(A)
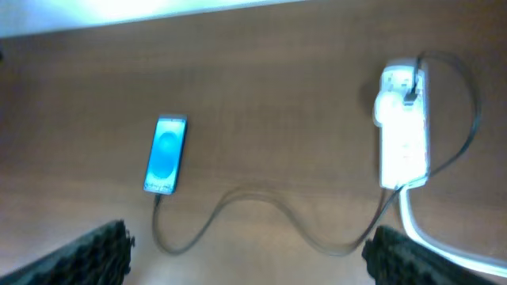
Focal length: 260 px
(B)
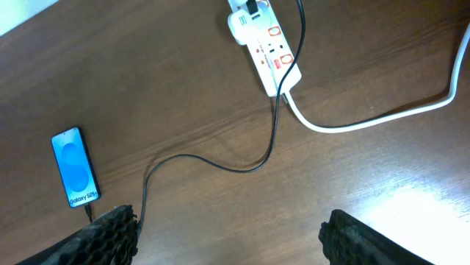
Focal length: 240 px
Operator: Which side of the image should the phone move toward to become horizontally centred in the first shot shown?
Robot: right
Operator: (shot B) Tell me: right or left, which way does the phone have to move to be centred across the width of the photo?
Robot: right
